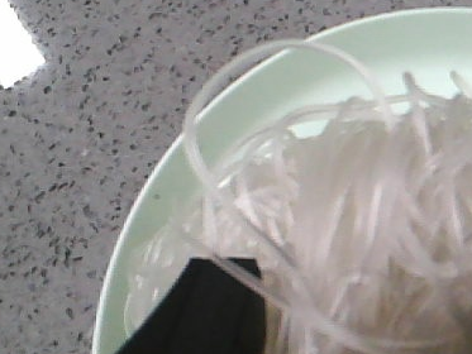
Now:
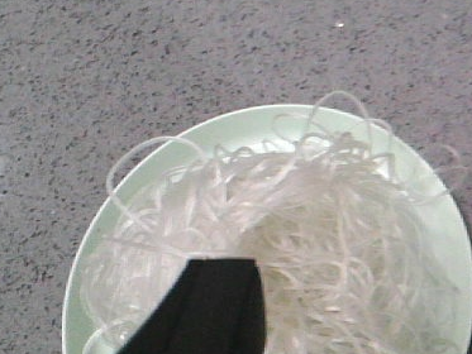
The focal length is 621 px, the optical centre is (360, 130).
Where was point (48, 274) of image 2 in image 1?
[74, 255]
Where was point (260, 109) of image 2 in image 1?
[425, 13]
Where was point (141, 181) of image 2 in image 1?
[227, 118]
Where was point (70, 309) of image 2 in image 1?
[106, 329]
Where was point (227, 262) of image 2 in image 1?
on the gripper
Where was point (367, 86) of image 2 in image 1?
out of view
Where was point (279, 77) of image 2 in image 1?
out of view
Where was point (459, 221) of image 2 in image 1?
out of view
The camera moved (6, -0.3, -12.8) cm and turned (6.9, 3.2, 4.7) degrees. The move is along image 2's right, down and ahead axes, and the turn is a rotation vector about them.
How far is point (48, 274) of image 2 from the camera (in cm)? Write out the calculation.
In image 1: (74, 255)
Lens distortion: small
With the camera's turn undone = (74, 255) rotated by (-6.9, -3.2, -4.7) degrees = (35, 366)
Disparity in y = 366 - 274 = 92 px
Pixels from centre = 366 - 130 = 236 px
Depth = (focal length × move down - pixels from centre × move ahead) / disparity = (621 × (-0.3) - 236 × (-12.8)) / 92 = (-186.3 - (-3020.8)) / 92 = 2834.5 / 92 = 30.8 cm
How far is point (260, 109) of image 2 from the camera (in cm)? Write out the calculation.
In image 1: (425, 13)
Lens distortion: small
With the camera's turn undone = (425, 13) rotated by (-6.9, -3.2, -4.7) degrees = (383, 86)
Disparity in x = 383 - 260 = 123 px
Pixels from centre = 383 - 360 = 23 px
Depth = (focal length × move right - pixels from centre × move ahead) / disparity = (621 × 6 - 23 × (-12.8)) / 123 = (3726 - (-294.4)) / 123 = 4020.4 / 123 = 32.7 cm
